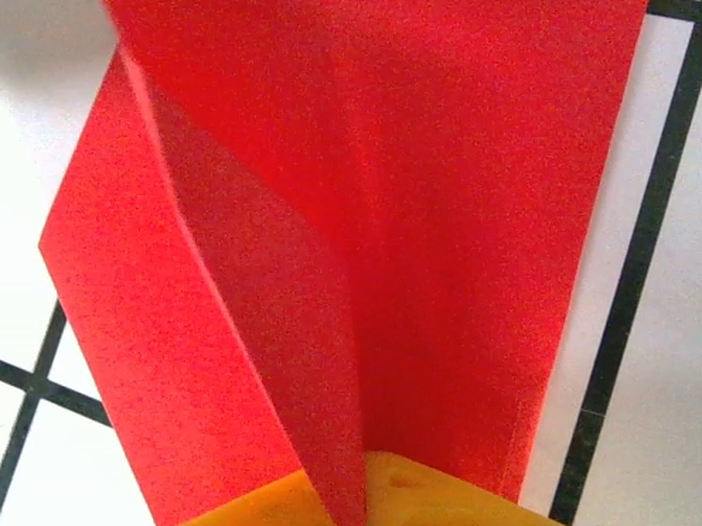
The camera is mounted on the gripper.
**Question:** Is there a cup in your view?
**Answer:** No, there isn't.

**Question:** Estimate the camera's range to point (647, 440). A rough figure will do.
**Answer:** Close to 88 millimetres.

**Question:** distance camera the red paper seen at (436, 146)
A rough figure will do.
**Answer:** It's roughly 97 millimetres from the lens.

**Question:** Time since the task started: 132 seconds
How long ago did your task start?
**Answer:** Your task started 132 seconds ago.

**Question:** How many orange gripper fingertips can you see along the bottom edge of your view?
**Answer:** Two

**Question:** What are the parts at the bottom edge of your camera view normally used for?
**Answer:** They are gripper fingers, used for grasping and holding objects.

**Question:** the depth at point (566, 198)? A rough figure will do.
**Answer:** The depth is 94 millimetres.

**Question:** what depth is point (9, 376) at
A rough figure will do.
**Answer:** Looks like 112 millimetres.

